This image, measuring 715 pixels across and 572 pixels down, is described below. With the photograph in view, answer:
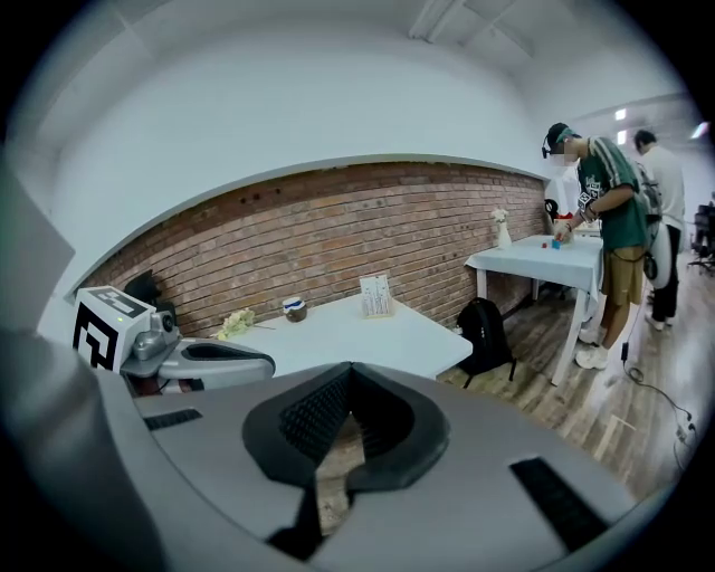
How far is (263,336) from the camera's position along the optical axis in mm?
582

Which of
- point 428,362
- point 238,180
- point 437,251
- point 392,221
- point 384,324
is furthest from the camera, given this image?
point 437,251

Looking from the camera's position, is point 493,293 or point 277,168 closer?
point 277,168

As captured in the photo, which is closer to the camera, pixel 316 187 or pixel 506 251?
pixel 316 187

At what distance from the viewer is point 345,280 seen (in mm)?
925

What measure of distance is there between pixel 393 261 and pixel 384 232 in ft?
0.578

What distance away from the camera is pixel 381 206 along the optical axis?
903 mm

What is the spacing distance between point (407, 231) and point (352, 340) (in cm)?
75.4

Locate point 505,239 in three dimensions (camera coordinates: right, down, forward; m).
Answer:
(1.098, -0.317, 0.990)

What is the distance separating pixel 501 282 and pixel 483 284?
39.3cm

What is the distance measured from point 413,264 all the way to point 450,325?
1.948 feet

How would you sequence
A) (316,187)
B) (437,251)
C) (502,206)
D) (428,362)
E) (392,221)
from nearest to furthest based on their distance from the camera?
1. (428,362)
2. (316,187)
3. (392,221)
4. (437,251)
5. (502,206)

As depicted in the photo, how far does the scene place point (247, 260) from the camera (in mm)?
790

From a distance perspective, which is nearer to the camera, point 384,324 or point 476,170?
point 384,324

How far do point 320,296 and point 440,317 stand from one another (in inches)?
33.47

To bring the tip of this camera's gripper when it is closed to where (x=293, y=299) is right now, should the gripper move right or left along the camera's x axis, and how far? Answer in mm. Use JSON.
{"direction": "left", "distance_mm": 256}

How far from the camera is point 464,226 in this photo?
3.454 feet

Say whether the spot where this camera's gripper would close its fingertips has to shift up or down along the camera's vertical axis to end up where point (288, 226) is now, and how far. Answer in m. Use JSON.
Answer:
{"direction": "up", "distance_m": 0.344}

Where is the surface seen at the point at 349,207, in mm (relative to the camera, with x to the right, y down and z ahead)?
(-42, -407, 865)

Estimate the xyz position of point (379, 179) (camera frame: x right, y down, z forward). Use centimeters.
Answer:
(12.8, -59.1, 87.3)

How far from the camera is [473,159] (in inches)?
33.66

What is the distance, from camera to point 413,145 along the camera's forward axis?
2.488 ft

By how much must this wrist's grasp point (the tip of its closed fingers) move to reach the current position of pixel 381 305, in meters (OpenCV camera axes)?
(0.087, 0.022, 0.434)

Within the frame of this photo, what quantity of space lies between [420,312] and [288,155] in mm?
1160

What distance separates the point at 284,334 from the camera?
1.875 feet

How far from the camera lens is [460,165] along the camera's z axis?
3.199 ft

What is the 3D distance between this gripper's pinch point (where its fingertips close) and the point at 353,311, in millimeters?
545
